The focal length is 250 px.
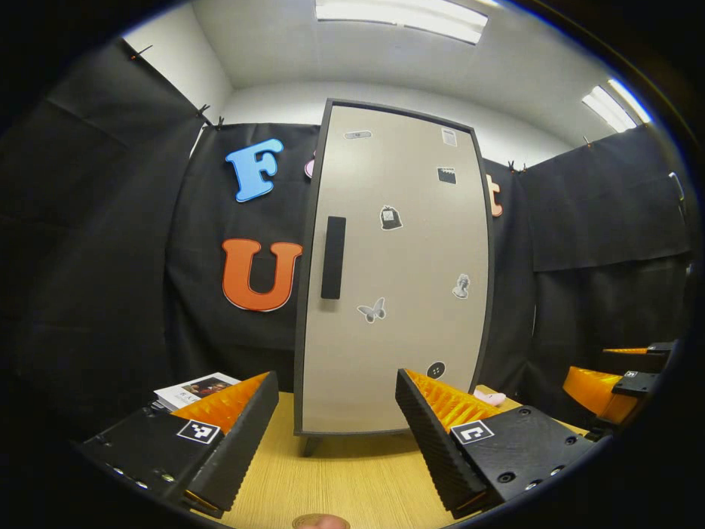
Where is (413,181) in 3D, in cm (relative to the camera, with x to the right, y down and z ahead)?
(11.8, -18.1, 42.9)

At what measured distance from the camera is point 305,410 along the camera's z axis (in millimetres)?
363

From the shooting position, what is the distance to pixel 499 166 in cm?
107.6

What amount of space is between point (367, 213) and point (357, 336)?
0.238m

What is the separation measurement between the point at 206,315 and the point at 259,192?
1.914 ft

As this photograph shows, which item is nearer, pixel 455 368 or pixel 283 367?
pixel 455 368

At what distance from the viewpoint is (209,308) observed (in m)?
0.761

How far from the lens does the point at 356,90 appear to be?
104.8 centimetres

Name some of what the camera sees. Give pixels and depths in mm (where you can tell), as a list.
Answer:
- tall grey cabinet (392,281): 402 mm
- round brown coaster (312,520)
- black handle (332,257): 373 mm
- wooden table (347,485)

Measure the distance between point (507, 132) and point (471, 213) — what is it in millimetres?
1377

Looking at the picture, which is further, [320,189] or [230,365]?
[230,365]

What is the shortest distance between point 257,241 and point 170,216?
39.2cm

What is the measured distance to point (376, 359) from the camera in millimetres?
388

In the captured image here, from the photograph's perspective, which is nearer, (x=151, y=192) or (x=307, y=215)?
(x=307, y=215)

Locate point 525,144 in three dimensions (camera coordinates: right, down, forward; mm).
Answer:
(1207, -944, 1139)

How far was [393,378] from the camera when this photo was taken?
388 mm

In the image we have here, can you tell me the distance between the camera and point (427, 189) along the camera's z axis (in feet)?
1.415

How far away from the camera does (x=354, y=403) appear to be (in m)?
0.376
